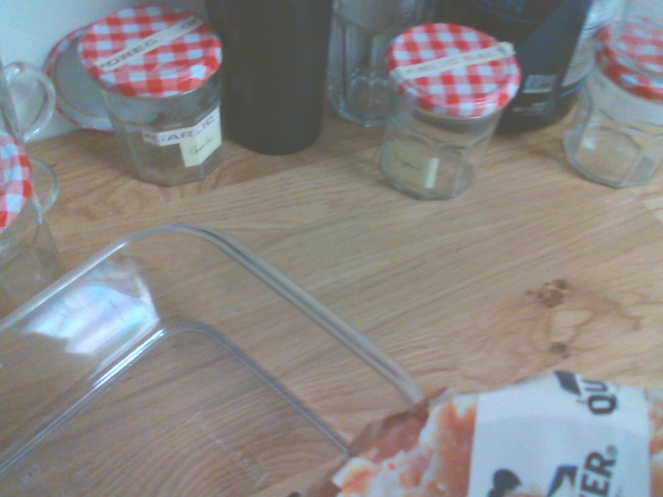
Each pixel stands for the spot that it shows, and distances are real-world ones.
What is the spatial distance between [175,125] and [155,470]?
7.95 inches

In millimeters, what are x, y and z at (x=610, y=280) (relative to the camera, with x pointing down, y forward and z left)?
(24, 410, -180)

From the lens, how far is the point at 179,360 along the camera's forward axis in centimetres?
35.4

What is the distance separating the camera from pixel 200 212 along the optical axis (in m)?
0.422

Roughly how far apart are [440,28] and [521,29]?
0.176ft

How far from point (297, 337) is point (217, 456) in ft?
0.261

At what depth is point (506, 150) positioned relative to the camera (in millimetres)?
477

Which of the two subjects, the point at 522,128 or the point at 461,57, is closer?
the point at 461,57

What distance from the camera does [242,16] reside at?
37.4 centimetres

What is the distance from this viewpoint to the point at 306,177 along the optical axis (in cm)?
44.7

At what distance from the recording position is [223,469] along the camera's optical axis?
321mm

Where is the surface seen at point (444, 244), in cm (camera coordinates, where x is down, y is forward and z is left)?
(0.2, 41.9, -7.5)

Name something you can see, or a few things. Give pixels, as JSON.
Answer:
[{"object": "cereal", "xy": [517, 451]}]

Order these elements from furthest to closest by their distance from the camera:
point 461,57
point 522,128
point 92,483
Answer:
point 522,128 > point 461,57 > point 92,483

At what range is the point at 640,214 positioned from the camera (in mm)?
446

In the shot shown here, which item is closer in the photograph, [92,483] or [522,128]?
[92,483]

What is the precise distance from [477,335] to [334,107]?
213 millimetres

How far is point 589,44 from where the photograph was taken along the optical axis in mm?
428
